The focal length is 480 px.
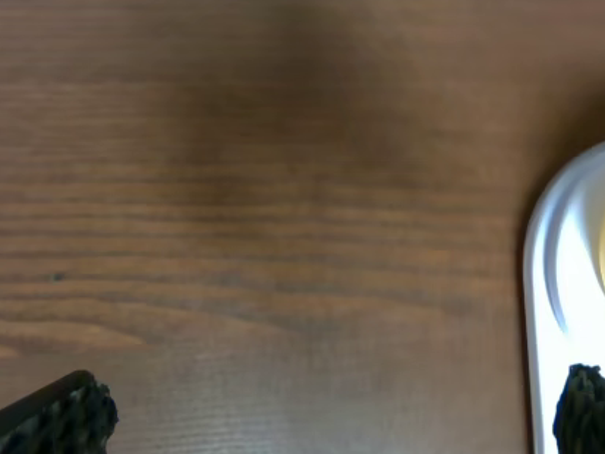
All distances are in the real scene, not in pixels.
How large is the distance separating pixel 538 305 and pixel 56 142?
265mm

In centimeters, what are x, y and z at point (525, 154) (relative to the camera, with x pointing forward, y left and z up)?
(26.9, -13.0, 4.2)

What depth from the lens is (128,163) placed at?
25.9 centimetres

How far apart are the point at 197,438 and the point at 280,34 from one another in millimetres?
222

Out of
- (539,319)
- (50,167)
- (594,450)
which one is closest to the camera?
(594,450)

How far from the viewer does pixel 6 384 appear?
242 mm

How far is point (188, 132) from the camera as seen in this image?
0.861 feet

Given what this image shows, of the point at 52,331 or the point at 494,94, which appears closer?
the point at 52,331

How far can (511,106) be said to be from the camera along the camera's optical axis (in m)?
0.27

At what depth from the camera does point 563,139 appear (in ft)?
0.89

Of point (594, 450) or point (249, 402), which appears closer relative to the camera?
point (594, 450)

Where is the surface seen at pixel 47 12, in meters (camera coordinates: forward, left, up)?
(0.268, 0.138, 0.116)

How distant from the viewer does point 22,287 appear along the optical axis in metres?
0.25

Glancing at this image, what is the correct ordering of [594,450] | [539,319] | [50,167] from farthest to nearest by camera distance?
[50,167]
[539,319]
[594,450]

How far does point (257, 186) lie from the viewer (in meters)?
0.26

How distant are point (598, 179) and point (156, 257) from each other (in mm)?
231

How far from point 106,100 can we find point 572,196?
0.819 feet

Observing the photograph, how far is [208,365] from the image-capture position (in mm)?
247

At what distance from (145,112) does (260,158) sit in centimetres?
6.6

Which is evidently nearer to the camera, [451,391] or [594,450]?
[594,450]

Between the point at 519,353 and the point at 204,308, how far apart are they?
0.17 m

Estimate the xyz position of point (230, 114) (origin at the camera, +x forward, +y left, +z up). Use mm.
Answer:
(265, 39, 61)

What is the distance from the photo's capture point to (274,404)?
24.5 centimetres
